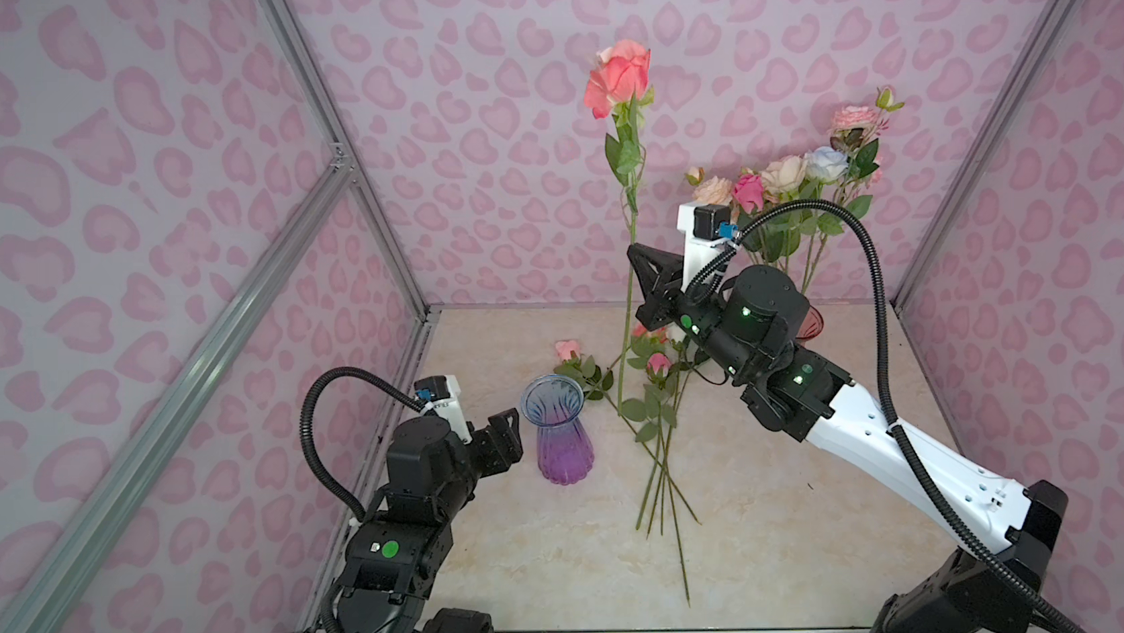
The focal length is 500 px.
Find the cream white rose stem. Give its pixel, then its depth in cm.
(782, 176), 79.9 cm
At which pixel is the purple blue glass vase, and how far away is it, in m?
(552, 402), 0.850 m
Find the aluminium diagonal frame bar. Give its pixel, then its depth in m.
(266, 256), 0.758 m
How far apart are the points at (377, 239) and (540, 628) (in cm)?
83.5
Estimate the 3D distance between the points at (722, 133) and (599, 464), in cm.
67.4
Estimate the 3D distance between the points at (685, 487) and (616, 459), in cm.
14.1
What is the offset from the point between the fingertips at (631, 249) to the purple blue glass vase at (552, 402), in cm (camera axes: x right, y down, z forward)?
-13.4, 21.2, 23.8
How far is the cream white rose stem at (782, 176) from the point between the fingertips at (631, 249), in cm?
34.0
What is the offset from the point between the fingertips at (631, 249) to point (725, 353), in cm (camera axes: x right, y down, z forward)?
9.9, 12.5, -8.8
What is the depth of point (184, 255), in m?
0.644
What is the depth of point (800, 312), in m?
0.453
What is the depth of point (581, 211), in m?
1.077
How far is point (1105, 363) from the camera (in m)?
0.743
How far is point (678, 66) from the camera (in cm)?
85.6
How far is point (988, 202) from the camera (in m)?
0.972
